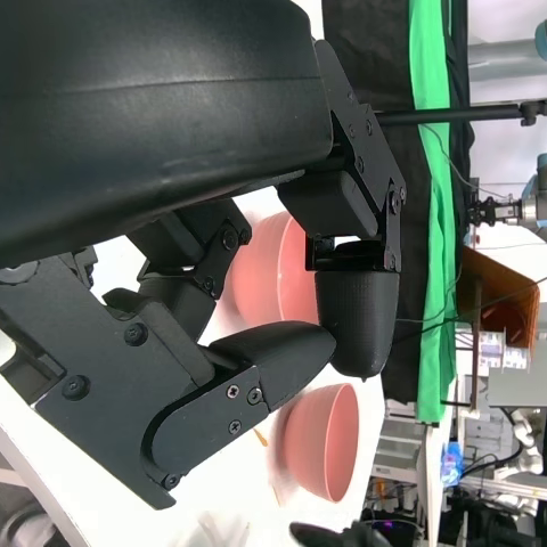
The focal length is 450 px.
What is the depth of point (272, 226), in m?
0.37
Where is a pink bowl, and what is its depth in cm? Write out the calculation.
Location: (320, 430)
Endpoints: (321, 388), (321, 497)
Size in the image = 497 - 388 = 109 px
Actual size ≈ 10.4 cm
Depth = focal length * actual size / size in the image = 450 * 10.4 / 109 = 42.9 cm
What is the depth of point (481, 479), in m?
2.66
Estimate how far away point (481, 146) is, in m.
1.87
